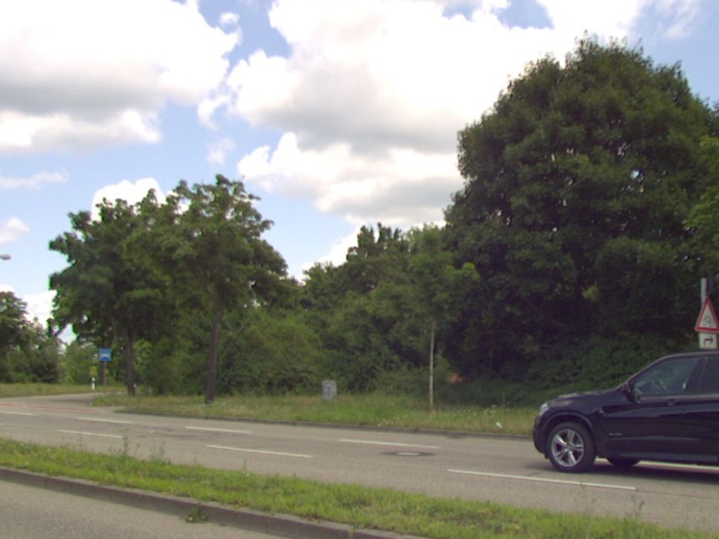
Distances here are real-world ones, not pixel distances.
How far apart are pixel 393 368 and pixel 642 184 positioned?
14238 mm

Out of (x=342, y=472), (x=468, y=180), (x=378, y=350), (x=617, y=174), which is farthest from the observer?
(x=378, y=350)

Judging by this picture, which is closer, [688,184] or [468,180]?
[688,184]

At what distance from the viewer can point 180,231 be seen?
31.2 metres

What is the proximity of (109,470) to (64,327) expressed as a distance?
225ft

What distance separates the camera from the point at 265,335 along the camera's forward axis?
1671 inches

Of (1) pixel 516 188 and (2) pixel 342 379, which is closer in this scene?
(1) pixel 516 188

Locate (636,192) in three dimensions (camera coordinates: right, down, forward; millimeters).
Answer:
(8437, -2262, 26034)

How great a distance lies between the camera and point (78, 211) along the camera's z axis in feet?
164

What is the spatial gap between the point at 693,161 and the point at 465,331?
1065cm

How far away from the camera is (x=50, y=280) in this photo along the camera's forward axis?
4953 centimetres

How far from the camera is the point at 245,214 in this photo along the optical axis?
33224mm

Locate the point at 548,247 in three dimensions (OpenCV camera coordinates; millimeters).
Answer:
(5832, -651, 26340)

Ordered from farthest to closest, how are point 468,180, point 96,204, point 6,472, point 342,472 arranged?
point 96,204, point 468,180, point 342,472, point 6,472

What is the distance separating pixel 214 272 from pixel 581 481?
24.5 metres

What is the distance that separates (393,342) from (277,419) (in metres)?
11.5

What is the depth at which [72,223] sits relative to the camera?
4984 centimetres

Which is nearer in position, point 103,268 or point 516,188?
point 516,188

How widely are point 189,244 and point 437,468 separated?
19.8 metres

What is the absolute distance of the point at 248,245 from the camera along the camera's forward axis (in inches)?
1256

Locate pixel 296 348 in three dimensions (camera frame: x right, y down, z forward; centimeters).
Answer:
(-305, 377, 4165)

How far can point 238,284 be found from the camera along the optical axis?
31595 millimetres

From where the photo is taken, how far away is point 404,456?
14985mm
